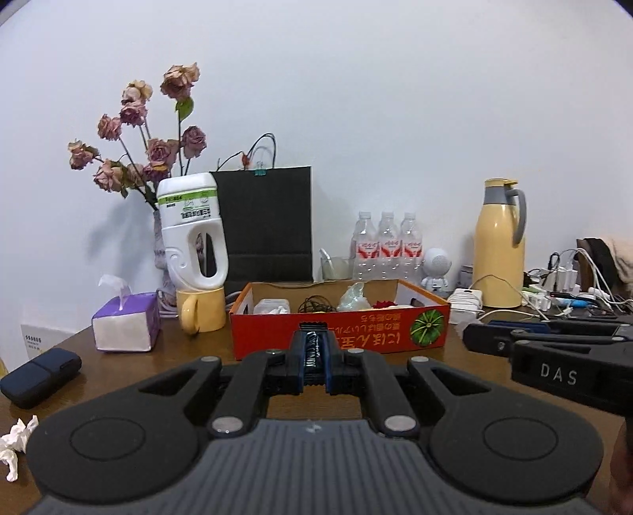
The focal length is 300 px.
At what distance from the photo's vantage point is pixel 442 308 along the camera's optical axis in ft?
1.388

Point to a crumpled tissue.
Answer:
(14,440)

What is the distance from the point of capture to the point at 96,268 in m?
0.775

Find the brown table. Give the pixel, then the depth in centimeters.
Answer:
[197, 349], 44.1 centimeters

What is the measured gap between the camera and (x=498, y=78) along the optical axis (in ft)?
2.438

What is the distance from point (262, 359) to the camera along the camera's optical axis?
3.66 inches

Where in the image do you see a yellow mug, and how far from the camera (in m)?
[199,309], 0.505 m

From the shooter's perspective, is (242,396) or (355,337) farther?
(355,337)

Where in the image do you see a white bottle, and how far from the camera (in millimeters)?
[194,234], 502 millimeters

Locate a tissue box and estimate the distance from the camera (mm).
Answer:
[126, 323], 389 mm

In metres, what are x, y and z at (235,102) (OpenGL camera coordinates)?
(-0.229, 0.468, -0.732)

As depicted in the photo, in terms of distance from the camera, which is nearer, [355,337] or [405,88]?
[355,337]

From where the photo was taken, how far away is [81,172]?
726mm

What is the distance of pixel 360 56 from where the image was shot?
72.6 centimetres

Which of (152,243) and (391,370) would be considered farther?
(152,243)

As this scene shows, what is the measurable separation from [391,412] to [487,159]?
0.974 m

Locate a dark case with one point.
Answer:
[40, 374]

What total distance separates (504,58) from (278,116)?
882 mm

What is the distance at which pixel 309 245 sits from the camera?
68.3 cm

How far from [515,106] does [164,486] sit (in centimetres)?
119.9

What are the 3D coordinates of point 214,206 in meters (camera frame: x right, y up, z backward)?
(-0.185, 0.109, -0.510)

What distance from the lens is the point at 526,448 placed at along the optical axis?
0.042 metres

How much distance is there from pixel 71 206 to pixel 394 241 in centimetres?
105.3
